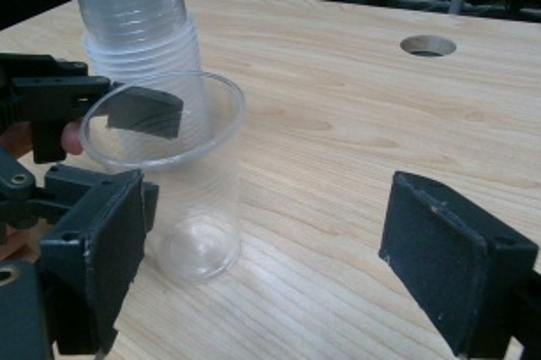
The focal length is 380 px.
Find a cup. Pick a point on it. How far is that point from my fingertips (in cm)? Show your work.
Where the fingertips would meet: at (257, 201), depth: about 11.2 cm
Cup: at (182, 135), depth: about 20.8 cm
Ahead = object depth - fingertip depth = 20.8 - 11.2 = 9.6 cm
Right of the fingertips: about -3.3 cm
Down from the fingertips: about -3.1 cm
Distance = sqrt(ahead^2 + right^2 + down^2) = sqrt(9.6^2 + (-3.3)^2 + (-3.1)^2) = 10.6 cm
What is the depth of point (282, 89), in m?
0.346
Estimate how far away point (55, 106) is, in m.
0.194
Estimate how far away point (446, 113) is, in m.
0.291
